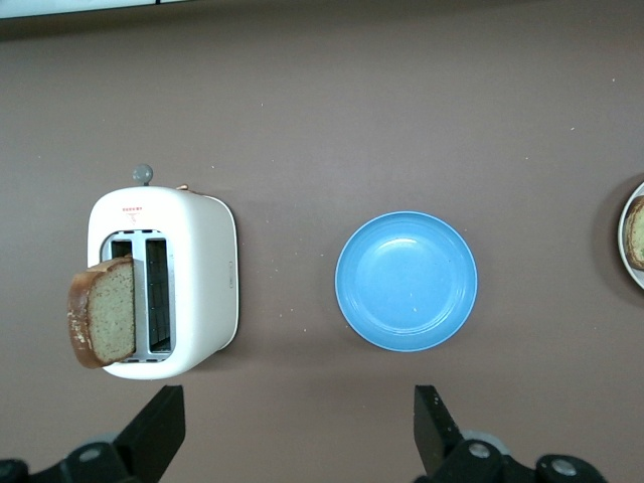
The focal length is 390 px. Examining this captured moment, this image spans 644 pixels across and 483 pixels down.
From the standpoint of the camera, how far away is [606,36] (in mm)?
545

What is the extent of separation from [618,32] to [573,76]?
83mm

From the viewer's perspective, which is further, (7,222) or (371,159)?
(7,222)

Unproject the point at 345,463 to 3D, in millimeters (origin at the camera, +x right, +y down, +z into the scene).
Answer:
(31, 327, 582)

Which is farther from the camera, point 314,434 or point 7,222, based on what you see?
point 7,222

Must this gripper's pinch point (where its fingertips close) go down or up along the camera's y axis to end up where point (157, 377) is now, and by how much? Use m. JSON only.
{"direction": "down", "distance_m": 0.088}

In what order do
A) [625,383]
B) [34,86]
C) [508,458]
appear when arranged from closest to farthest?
[508,458] < [625,383] < [34,86]

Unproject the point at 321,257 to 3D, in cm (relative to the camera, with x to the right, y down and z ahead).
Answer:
(-0.6, 1.7, 58.4)

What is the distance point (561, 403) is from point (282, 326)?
1.375ft

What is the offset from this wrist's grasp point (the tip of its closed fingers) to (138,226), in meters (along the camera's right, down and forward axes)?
(-0.201, -0.084, 0.275)

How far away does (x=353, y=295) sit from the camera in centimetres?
56.8

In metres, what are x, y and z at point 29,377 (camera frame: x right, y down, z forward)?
(-0.479, 0.214, 0.627)

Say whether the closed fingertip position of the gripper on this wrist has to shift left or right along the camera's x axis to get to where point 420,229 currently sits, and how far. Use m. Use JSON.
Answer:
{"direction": "right", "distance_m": 0.146}

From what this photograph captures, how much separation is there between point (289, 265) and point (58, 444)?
47.6 centimetres

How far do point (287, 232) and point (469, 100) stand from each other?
329 mm

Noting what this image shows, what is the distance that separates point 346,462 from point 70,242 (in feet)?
1.809

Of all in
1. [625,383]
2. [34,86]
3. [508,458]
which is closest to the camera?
[508,458]

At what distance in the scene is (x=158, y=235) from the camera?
439 millimetres

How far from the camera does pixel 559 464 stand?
0.096 m

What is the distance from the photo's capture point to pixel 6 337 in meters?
0.630

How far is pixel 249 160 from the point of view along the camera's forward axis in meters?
0.592

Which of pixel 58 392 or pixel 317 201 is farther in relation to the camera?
pixel 58 392

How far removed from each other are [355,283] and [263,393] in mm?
222

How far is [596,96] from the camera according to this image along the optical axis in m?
0.547

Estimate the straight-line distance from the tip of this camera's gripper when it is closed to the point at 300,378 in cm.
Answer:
44.6

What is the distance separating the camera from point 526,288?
0.558 meters

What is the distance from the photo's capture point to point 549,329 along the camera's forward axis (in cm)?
55.6
